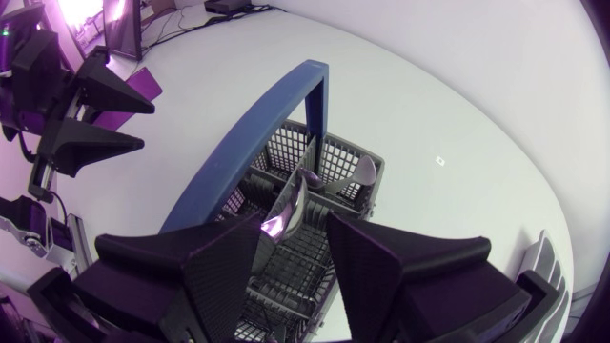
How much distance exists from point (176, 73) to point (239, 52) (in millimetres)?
187

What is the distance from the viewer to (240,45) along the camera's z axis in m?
0.555

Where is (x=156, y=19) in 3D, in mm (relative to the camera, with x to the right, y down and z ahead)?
(-843, -854, 897)

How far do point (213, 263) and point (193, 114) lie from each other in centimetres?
41.1

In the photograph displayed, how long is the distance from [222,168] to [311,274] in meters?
0.216

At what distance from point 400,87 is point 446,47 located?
7.35 inches

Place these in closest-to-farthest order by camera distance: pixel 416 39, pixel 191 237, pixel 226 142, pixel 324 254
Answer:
pixel 191 237
pixel 226 142
pixel 324 254
pixel 416 39

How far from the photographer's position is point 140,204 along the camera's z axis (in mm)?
304

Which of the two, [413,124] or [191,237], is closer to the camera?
[191,237]

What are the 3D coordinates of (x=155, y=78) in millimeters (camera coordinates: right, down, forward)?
(-410, -240, 504)

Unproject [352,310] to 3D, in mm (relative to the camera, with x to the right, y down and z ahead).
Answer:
(28, 74, 86)

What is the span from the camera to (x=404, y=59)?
0.505 meters

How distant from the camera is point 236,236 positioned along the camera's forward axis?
89 mm

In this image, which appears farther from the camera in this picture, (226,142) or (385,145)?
(385,145)

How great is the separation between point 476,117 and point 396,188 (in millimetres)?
333

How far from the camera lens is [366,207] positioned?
0.179 metres

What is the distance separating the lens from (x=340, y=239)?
109 millimetres

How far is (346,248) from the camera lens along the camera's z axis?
3.94 inches

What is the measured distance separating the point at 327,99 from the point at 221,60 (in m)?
0.466

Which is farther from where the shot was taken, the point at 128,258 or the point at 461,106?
the point at 461,106

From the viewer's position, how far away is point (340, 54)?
0.506 m

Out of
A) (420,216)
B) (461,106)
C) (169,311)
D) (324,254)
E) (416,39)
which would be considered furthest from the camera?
(416,39)

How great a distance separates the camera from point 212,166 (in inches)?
3.33
